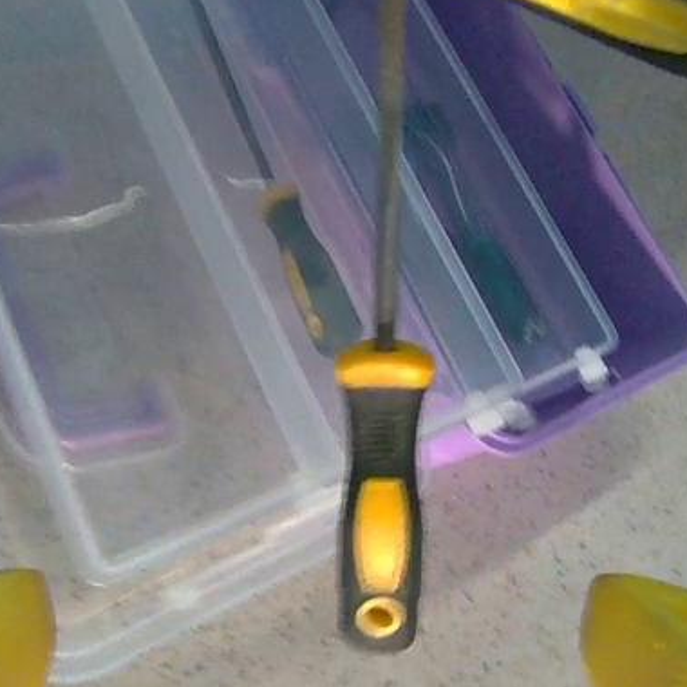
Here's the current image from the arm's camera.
<question>Is a leftward move in the image the correct choice for getting from the black-and-yellow screwdriver near x=384, y=371 to the thin dark blade near x=230, y=87?</question>
<answer>Yes</answer>
<question>If the camera rolled a half turn around its lens axis, which side of the image would the thin dark blade near x=230, y=87 be on, left or right?</question>
<answer>Right</answer>
<question>Would a camera move just long enough to touch the black-and-yellow screwdriver near x=384, y=371 be too short to touch the thin dark blade near x=230, y=87?</question>
<answer>Yes</answer>
<question>If you set aside whichever of the thin dark blade near x=230, y=87 and the black-and-yellow screwdriver near x=384, y=371 is farther from the camera, is the black-and-yellow screwdriver near x=384, y=371 what remains?</question>
<answer>Yes</answer>
